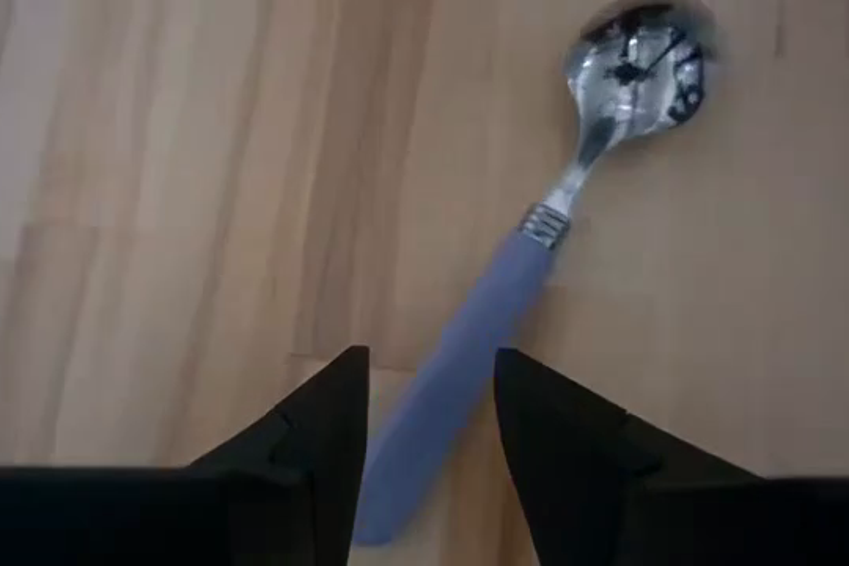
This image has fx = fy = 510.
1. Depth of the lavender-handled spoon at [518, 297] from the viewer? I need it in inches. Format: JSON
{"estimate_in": 5.0}
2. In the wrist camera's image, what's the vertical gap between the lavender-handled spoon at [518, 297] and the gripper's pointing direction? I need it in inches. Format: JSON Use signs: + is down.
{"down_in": -0.4}
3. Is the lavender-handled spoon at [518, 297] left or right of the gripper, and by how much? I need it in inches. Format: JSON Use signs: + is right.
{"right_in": 0.8}
